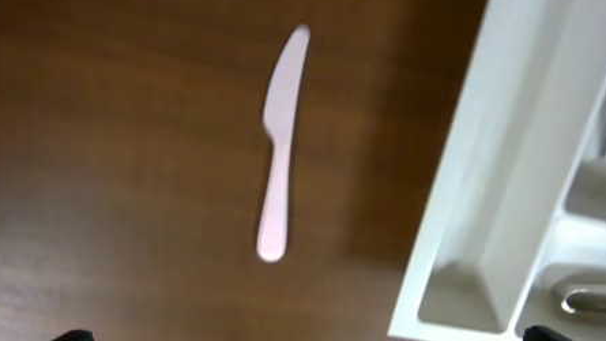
How far does the camera sit from the point at [138, 239] in centimeters? No need to be exact.

34 cm.

I'd like the distance from the camera to the point at [377, 227]. Measure in centimeters. No need to be exact.

35 cm.

Checking: how far is the point at [181, 191] from my camera right now in centimeters? No need to be exact.

34 cm.

